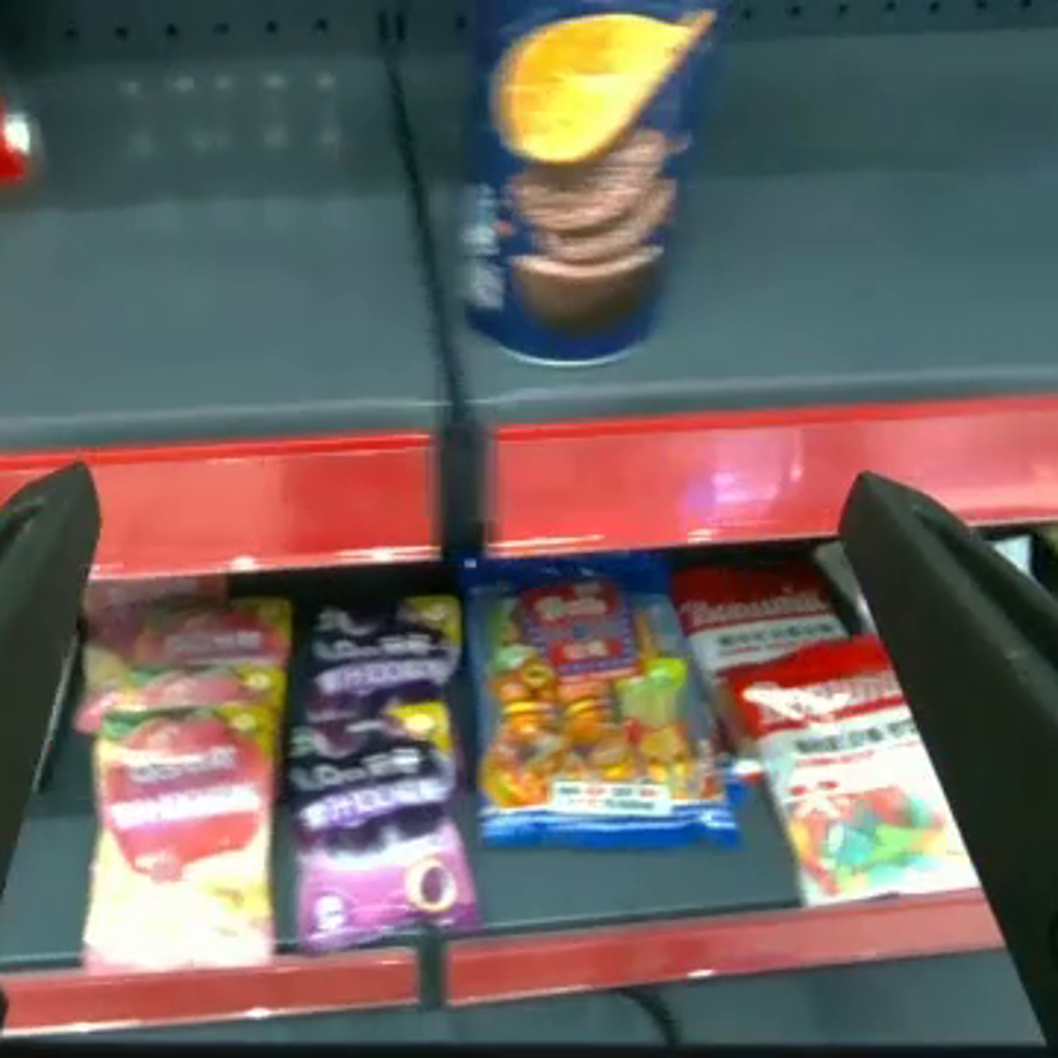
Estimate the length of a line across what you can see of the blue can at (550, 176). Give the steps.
True span ≈ 5.8 cm
Endpoints: (471, 172), (680, 184)
Span in the image = √((680 − 471)² + (184 − 172)²) = 209 px
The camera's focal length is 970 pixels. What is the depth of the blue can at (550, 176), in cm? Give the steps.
Distance from the camera = focal length × true span ÷ span in the image = 970 × 5.8 ÷ 209 = 26.9 cm
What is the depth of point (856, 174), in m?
0.395
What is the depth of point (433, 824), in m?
0.630
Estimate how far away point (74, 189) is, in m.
0.404
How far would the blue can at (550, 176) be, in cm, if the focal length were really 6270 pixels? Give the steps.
Distance from the camera = focal length × true span ÷ span in the image = 6270 × 5.8 ÷ 209 = 174.0 cm
